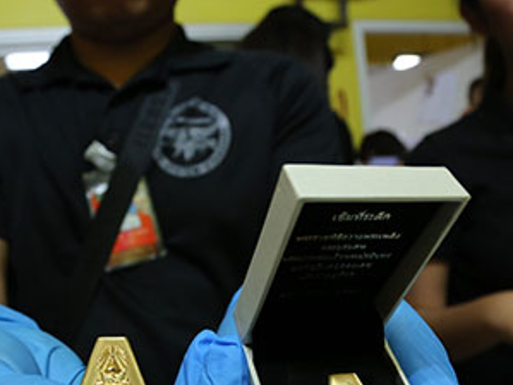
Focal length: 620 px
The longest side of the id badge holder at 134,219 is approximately 3.8 in.
